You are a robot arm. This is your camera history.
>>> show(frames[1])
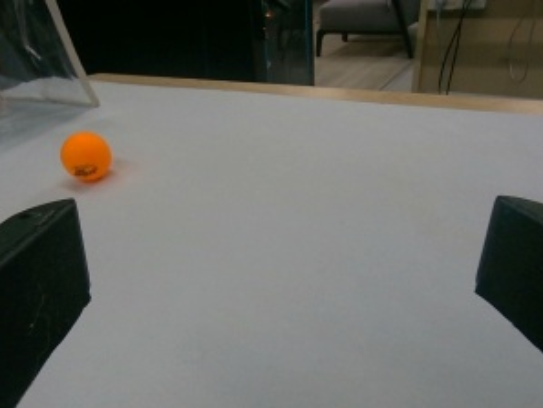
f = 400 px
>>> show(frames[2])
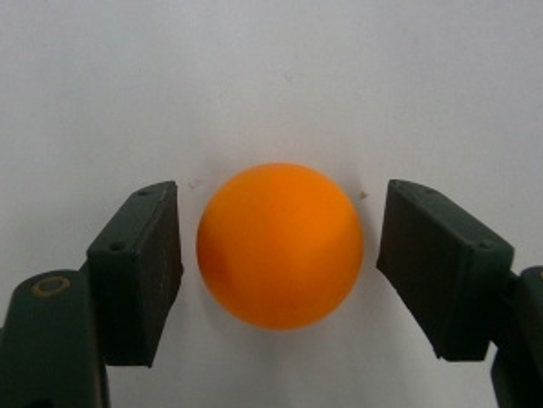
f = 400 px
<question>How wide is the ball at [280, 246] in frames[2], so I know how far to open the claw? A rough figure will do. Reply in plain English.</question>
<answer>4 centimeters, roughly.</answer>
